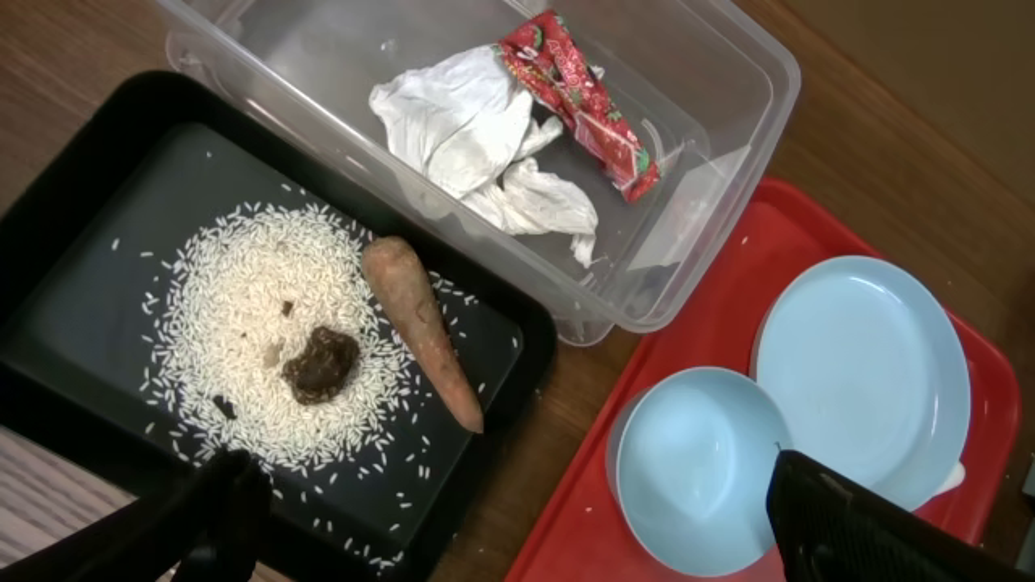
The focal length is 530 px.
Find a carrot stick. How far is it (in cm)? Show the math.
Pixel: (421, 324)
Edge pixels: (375, 240), (483, 428)
Size in the image = √((483 - 375)² + (428 - 240)²) = 217 px
Physical size ≈ 12.6 cm
Distance from the camera = focal length × physical size / size in the image = 530 × 12.6 / 217 = 30.8 cm
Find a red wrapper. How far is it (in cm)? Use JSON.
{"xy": [582, 97], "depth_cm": 33.8}
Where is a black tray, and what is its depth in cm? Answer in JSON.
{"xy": [97, 178], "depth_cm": 28.0}
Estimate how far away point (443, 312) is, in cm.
32.6
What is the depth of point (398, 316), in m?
0.297
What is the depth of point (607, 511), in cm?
33.6
